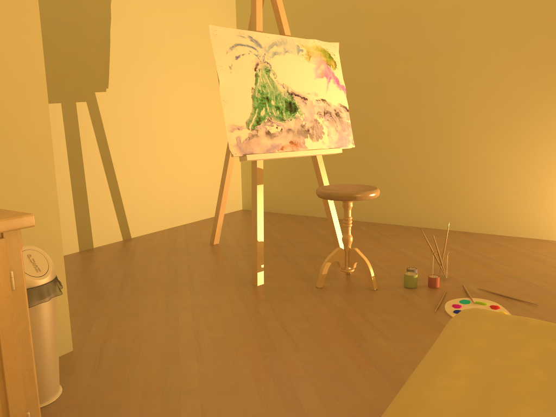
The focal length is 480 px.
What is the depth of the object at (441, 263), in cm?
281.5
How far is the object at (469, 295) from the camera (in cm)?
253.0
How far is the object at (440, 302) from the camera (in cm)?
244.5
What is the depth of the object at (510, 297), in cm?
249.4
